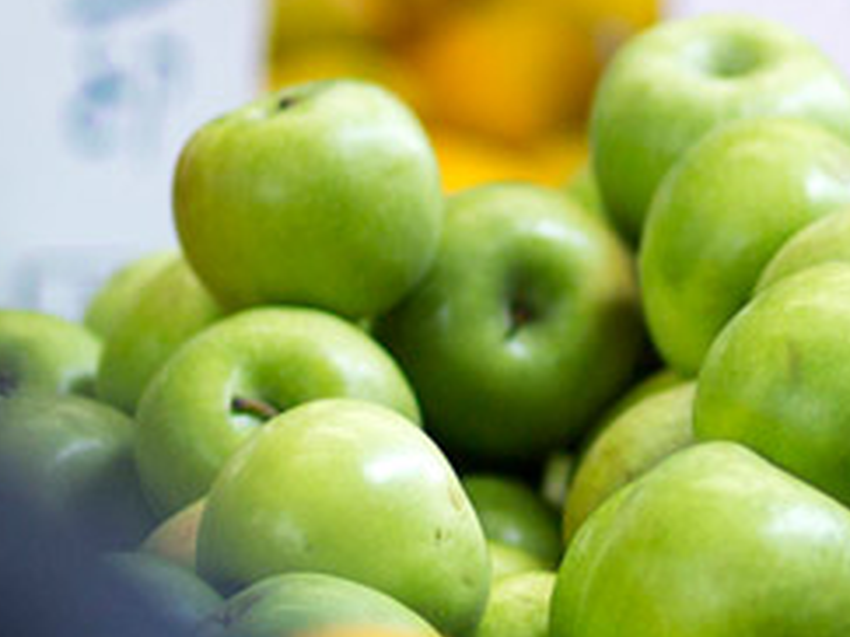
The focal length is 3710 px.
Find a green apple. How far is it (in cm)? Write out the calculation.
Position in the image: (348, 512)
Endpoints: (218, 477), (487, 551)
Apparent span = sqrt((487 - 218)^2 + (551 - 477)^2) = 279 px
Real span: about 7.1 cm
Distance = focal length * real span / apparent span = 3710 * 7.1 / 279 = 94.4 cm
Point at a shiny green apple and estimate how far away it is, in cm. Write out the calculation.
Position in the image: (309, 201)
Endpoints: (173, 208), (438, 194)
Apparent span = sqrt((438 - 173)^2 + (208 - 194)^2) = 265 px
Real span: about 7.6 cm
Distance = focal length * real span / apparent span = 3710 * 7.6 / 265 = 106.4 cm
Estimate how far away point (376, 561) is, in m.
0.928
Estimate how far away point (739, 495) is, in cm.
91.6
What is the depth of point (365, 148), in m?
1.059
